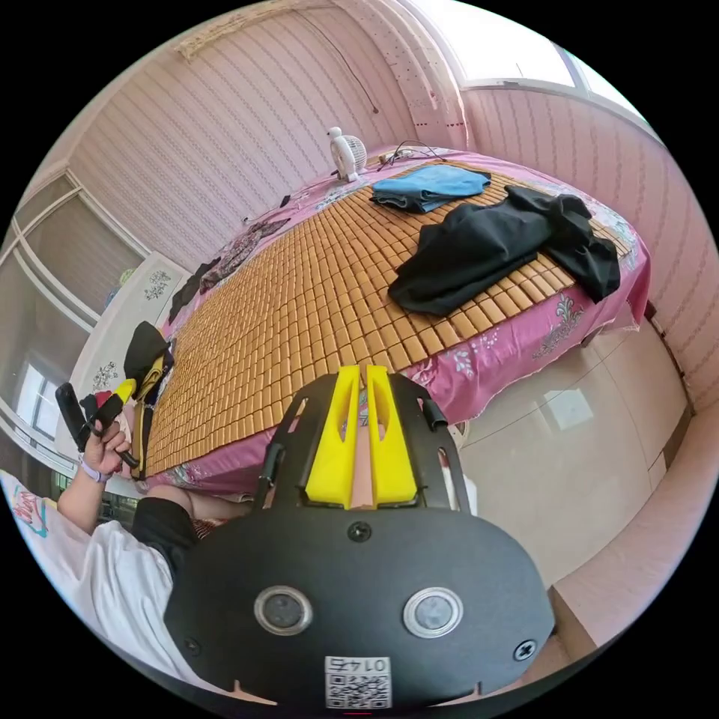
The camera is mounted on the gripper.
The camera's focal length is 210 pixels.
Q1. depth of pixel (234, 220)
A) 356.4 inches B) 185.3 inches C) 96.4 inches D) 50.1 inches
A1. D

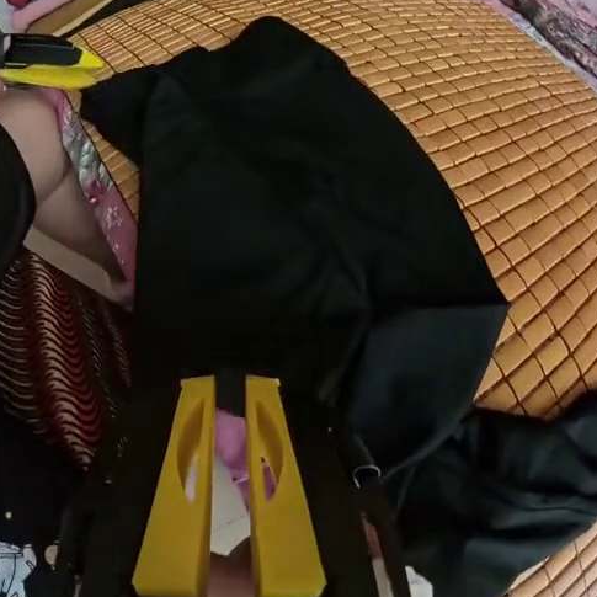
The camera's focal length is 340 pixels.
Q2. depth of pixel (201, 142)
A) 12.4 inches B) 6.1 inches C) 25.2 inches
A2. A

